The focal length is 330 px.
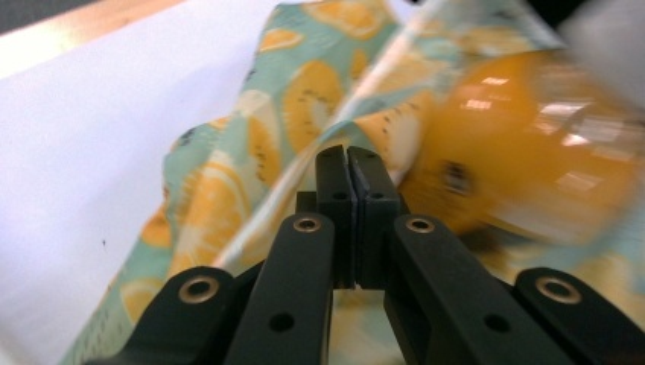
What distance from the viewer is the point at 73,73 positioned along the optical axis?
0.222 metres

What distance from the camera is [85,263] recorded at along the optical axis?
167 mm

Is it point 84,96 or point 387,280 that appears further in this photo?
point 84,96

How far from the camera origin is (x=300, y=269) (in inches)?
2.48

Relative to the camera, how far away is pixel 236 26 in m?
0.280

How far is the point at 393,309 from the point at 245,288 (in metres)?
0.034

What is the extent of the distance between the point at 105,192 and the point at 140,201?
20 millimetres

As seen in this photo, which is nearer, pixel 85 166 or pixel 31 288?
pixel 31 288

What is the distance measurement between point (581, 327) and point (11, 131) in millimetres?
270

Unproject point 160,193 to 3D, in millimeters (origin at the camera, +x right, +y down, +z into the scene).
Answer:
(-95, 7, 193)

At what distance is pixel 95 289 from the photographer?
0.531 ft

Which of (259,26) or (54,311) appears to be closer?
(54,311)

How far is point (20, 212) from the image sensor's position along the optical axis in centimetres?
17.2

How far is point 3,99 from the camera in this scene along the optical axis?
20.2 centimetres

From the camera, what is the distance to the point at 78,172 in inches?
7.44

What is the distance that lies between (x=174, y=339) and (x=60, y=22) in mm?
328

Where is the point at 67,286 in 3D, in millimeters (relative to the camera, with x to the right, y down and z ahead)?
(-125, 51, 160)
